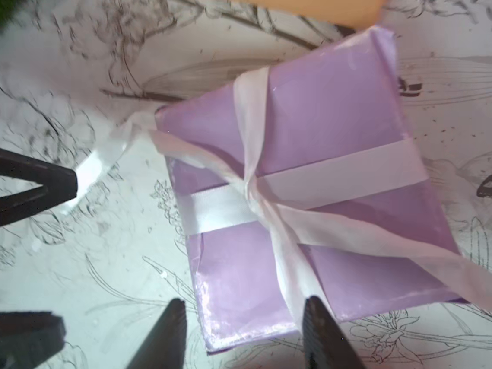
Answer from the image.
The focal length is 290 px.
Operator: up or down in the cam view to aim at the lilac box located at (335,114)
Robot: up
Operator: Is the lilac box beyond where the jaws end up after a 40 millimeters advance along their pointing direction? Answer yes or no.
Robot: Yes.
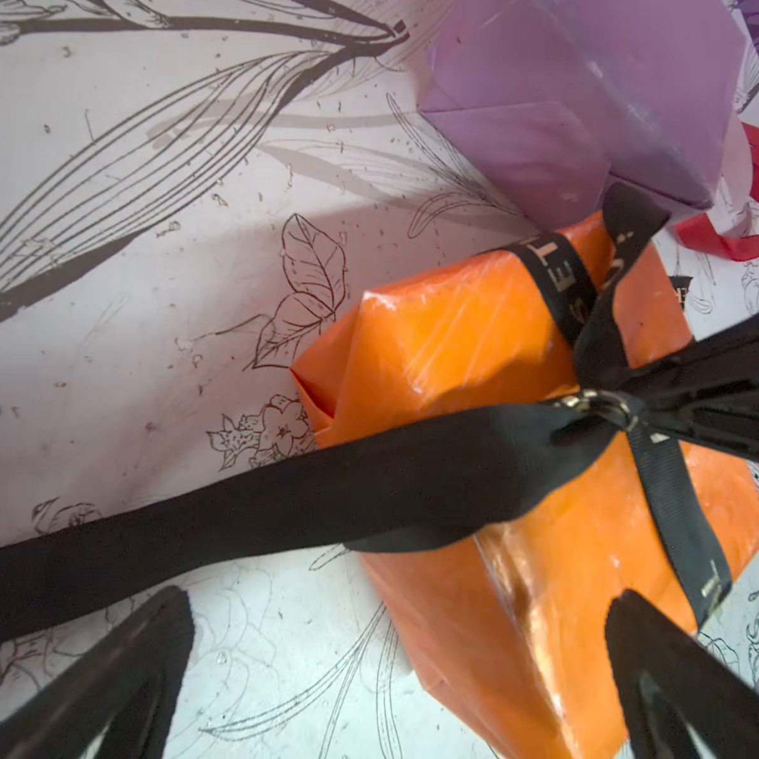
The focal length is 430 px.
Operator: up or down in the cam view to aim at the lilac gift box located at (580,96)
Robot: up
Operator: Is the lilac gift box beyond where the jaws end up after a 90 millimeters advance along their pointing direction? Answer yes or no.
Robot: Yes.
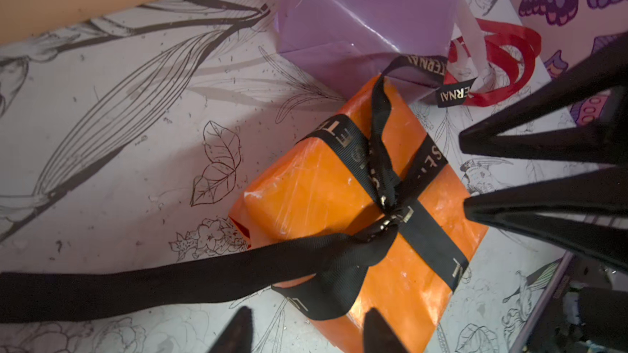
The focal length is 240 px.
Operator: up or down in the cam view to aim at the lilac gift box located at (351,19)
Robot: up
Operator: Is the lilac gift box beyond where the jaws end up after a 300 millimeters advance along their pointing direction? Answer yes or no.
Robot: No.
